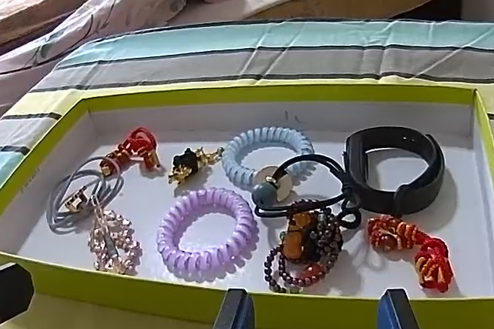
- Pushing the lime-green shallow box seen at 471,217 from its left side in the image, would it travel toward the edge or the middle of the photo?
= the edge
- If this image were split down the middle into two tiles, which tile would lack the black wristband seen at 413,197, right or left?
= left
